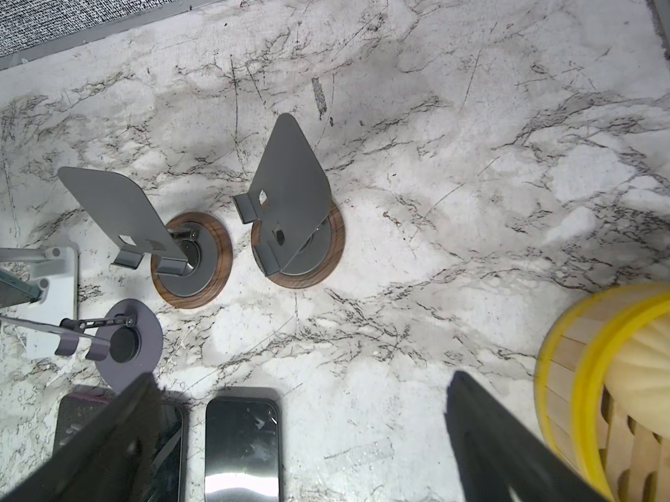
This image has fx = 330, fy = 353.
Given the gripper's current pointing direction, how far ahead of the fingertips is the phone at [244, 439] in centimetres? About 11.4cm
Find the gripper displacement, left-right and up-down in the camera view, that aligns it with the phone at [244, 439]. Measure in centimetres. Left: 5.4cm; down: 21.4cm
